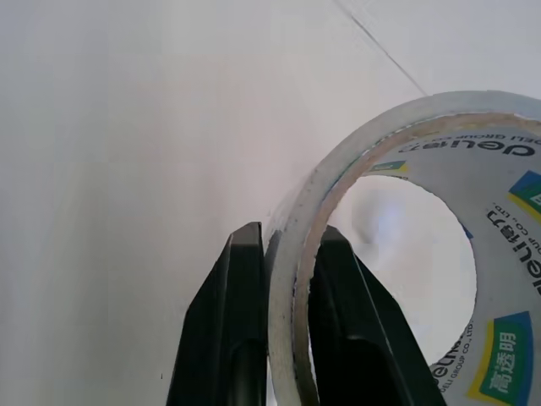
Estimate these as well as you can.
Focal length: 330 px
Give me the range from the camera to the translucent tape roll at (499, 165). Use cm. 8.3 centimetres
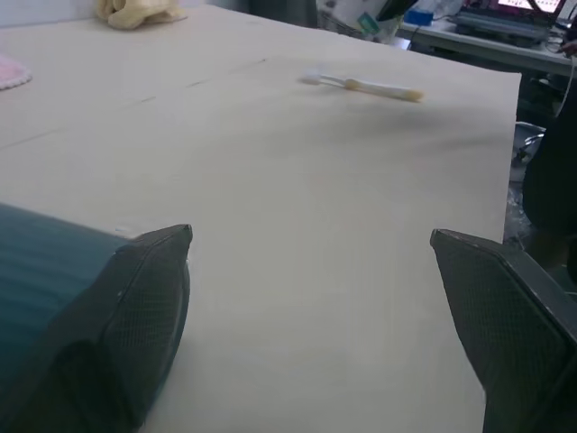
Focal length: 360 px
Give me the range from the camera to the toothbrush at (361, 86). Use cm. 50.5 centimetres
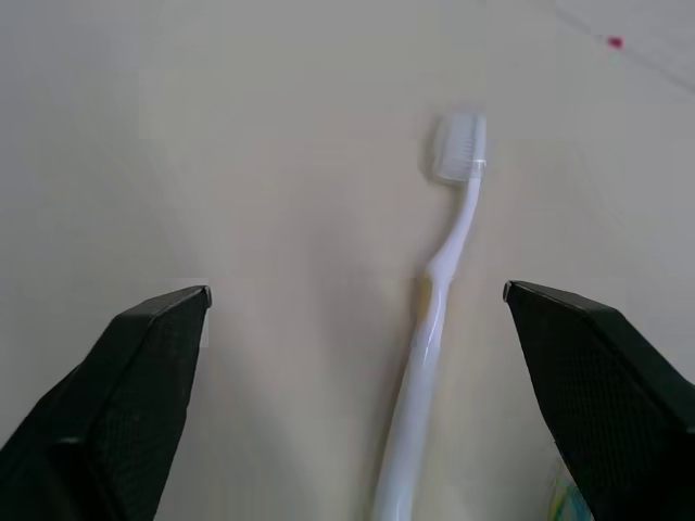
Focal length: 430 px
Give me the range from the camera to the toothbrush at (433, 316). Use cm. 14.8 centimetres
